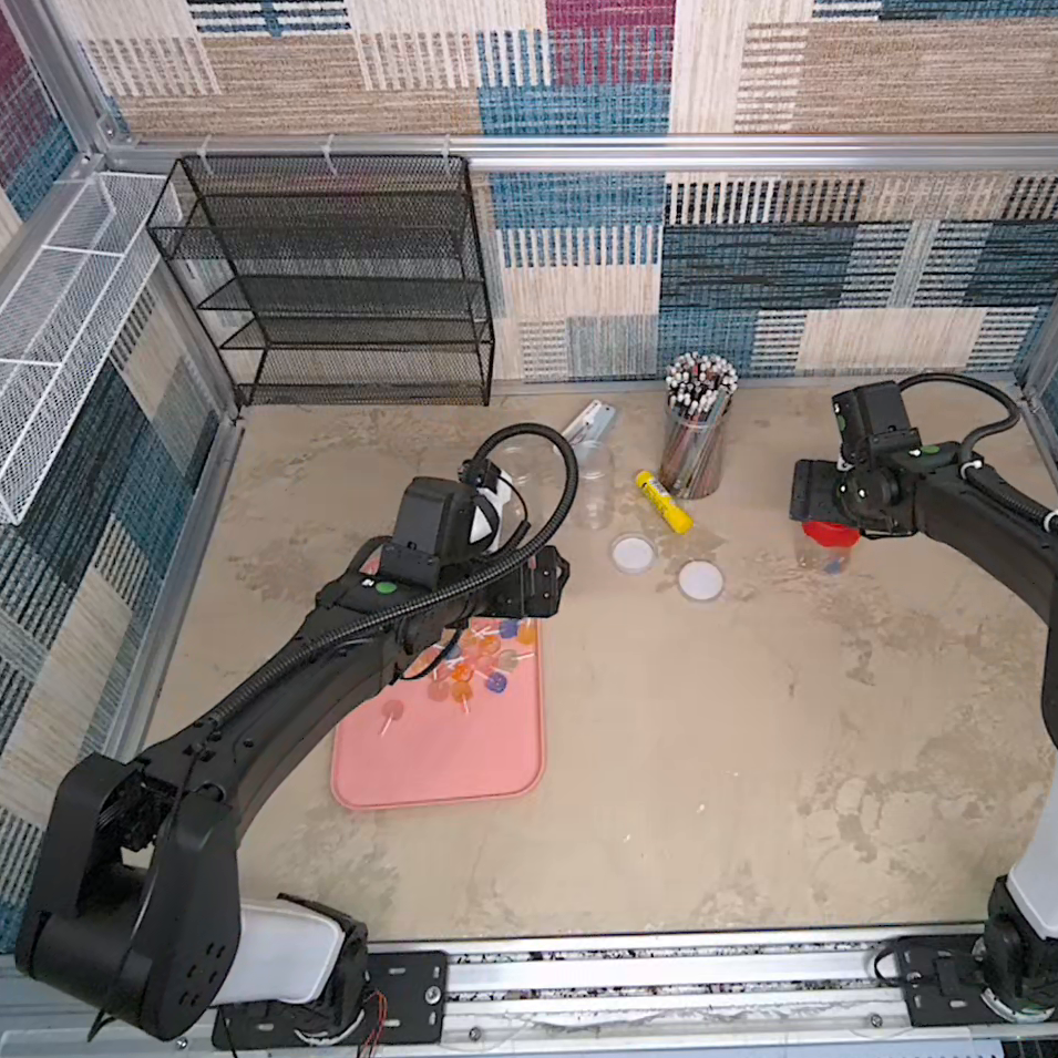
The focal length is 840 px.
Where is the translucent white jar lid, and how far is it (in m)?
(634, 555), 1.046 m
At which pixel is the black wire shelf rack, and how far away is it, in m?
(318, 279), 1.126 m
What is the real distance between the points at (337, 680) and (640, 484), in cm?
60.8
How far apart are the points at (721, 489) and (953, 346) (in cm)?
43.1
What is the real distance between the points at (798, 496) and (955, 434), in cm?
21.5
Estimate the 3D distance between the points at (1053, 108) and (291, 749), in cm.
101.2
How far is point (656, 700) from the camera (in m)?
0.93
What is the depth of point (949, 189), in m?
1.04
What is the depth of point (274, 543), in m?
1.07
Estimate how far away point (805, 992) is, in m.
0.77
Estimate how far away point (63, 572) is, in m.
0.89
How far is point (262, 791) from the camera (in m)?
0.49
